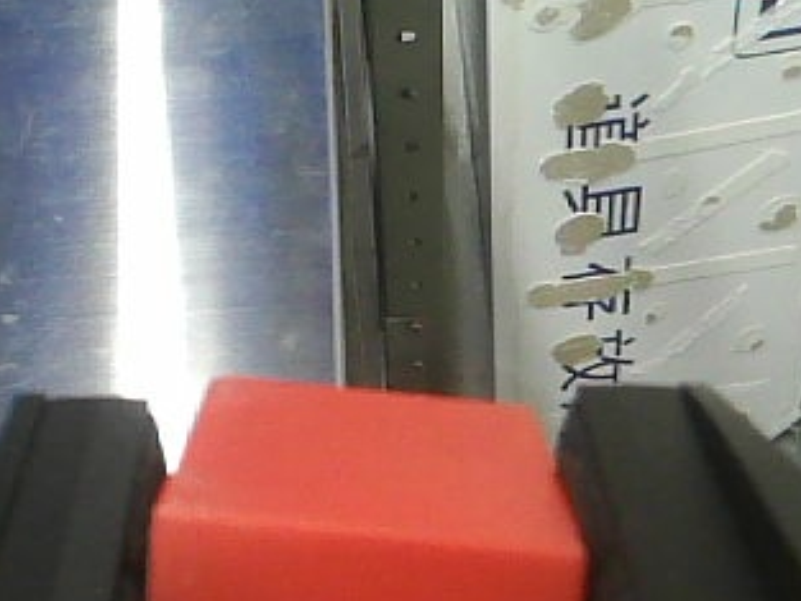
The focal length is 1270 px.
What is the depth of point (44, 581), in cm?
8.7
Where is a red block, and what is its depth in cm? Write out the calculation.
Pixel: (369, 561)
Endpoints: (149, 584), (584, 584)
Size in the image = 584 - 149 = 435 px
Real size ≈ 3.3 cm
Distance from the camera = focal length · real size / size in the image = 1270 · 3.3 / 435 = 9.6 cm
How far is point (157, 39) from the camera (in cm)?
45.7
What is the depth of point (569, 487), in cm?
10.6
